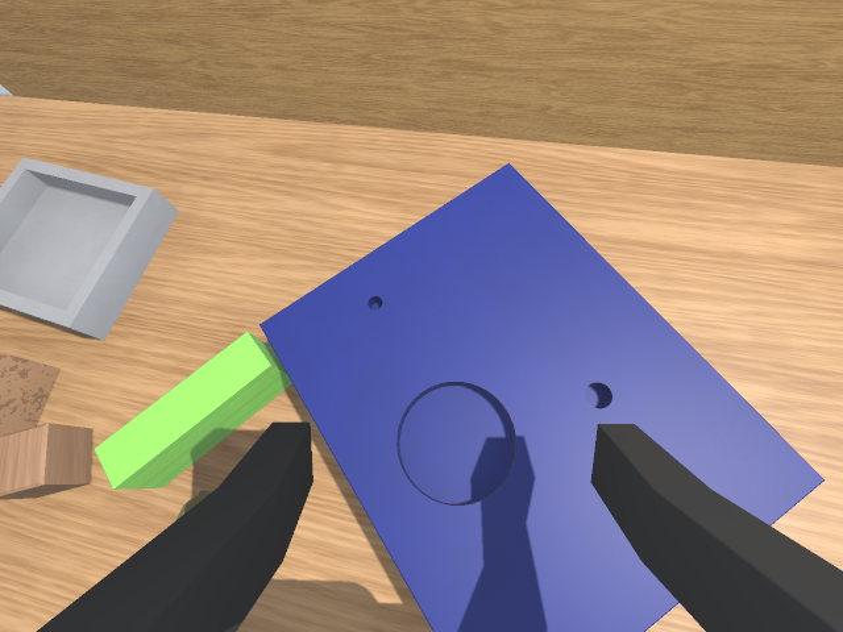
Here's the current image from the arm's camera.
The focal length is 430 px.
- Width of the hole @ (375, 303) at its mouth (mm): 6
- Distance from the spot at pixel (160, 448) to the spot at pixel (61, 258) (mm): 149
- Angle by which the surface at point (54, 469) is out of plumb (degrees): 0
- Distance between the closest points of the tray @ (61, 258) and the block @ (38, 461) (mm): 47
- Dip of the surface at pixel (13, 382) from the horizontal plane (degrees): 90
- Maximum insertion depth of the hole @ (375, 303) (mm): 7
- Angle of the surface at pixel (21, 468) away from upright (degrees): 90
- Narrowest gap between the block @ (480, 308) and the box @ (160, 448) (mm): 6
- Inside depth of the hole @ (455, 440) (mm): 8
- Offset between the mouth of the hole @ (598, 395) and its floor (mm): 8
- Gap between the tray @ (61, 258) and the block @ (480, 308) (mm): 104
